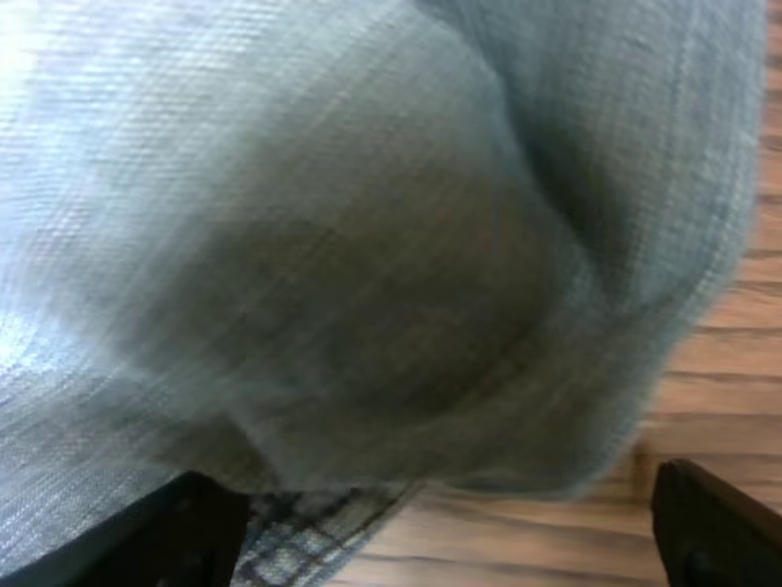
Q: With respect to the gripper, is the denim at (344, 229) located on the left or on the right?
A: left
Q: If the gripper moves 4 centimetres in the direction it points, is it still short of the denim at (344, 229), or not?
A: no
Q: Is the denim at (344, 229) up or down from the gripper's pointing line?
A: up
